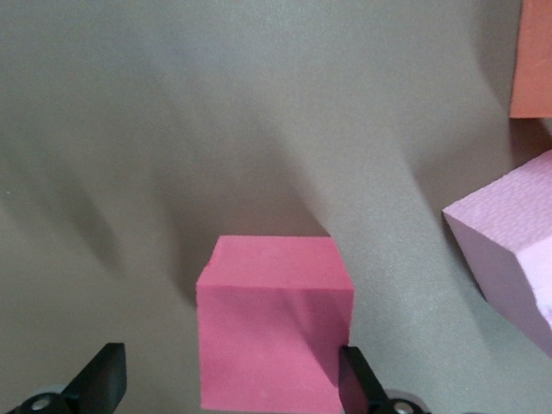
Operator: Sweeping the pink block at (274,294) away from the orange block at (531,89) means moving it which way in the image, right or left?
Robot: Left
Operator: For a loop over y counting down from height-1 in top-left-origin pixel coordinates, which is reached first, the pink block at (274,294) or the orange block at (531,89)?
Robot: The pink block
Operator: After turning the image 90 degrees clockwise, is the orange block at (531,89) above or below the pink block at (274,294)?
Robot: Below
